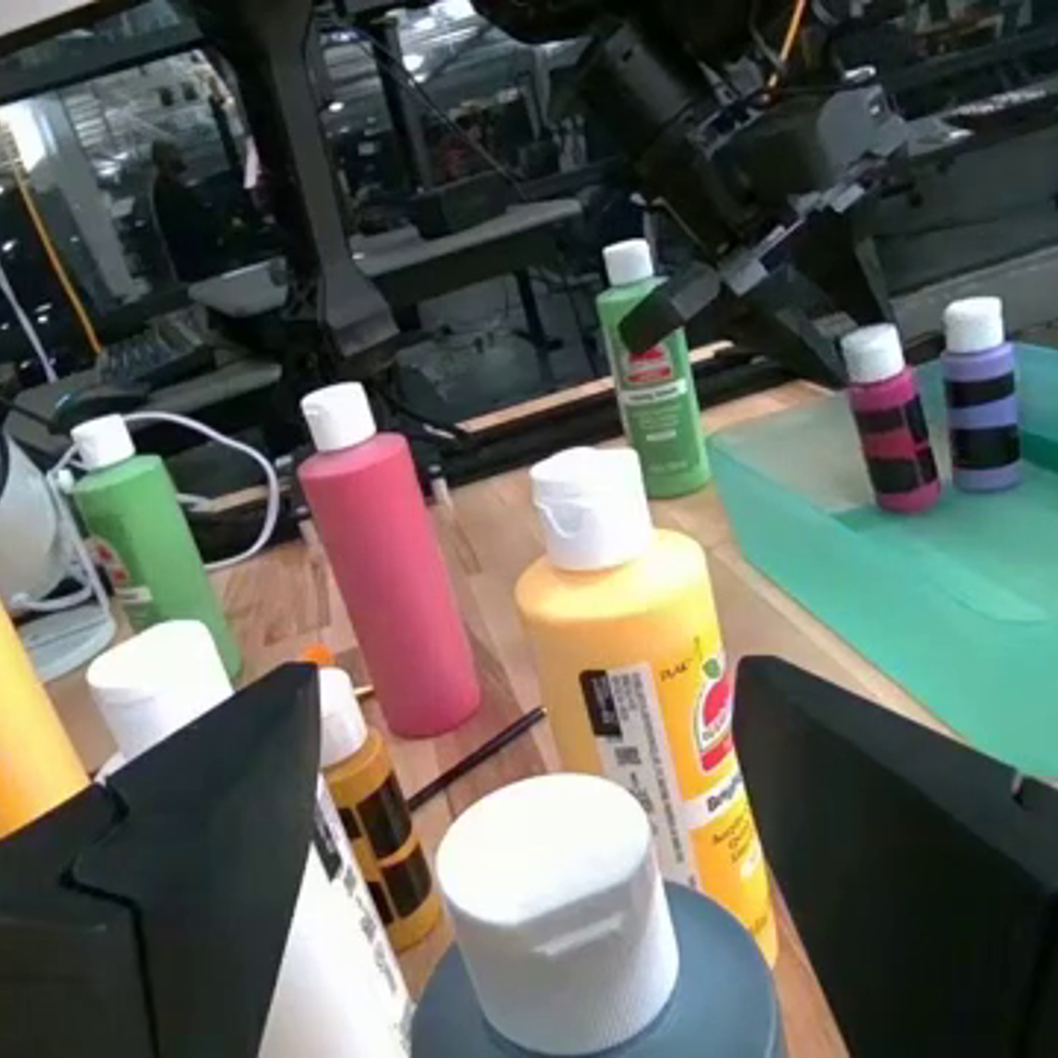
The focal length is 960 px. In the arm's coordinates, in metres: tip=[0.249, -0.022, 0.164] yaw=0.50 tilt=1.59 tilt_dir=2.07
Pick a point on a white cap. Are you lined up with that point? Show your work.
White cap: pixel (548, 877)
Going straight down, the gripper lands at: (610, 906)
Offset right in the picture ≈ -0.007 m
Offset up in the picture ≈ 0.004 m
Picture right, in the arm's axes = (cos(yaw), sin(yaw)) = (cos(0.50), sin(0.50)) = (0.878, 0.479)
Picture up, in the arm's axes = (-sin(yaw), cos(yaw)) = (-0.479, 0.878)
Move = offset right × picture right + offset up × picture up = -0.007 × (0.878, 0.479) + 0.004 × (-0.479, 0.878) = (-0.008, 0.000) m
Goal = tip + move = (0.249, -0.022) + (-0.008, 0.000) = (0.241, -0.022) m
Length of the move = √((-0.008)² + 0.000²) = 0.008 m
Lined up (within 0.02 m)? 0.008 < 0.02, so yes
